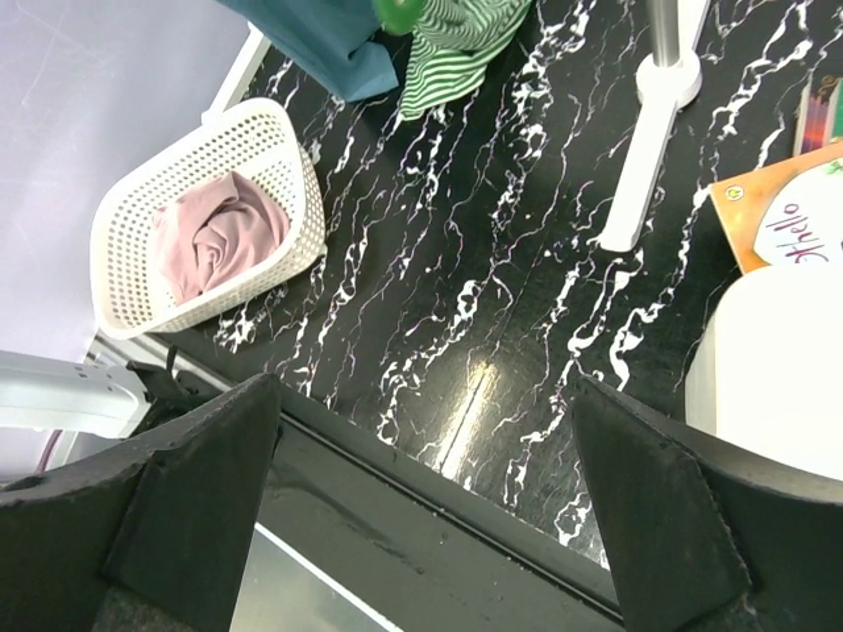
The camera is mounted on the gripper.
Suppose you stand behind the camera facing the same way. Which shoulder, right or left, is the orange card @ (790, 217) closer to? Answer in JSON. -> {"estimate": "right"}
After the wrist spins the camera 180 degrees about its viewing axis, where does the orange card @ (790, 217) appear, right or left? Answer in JSON. -> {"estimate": "left"}
In a vertically flipped version of this photo, is the white box @ (777, 370) on the left or right? Answer in JSON. -> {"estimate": "right"}
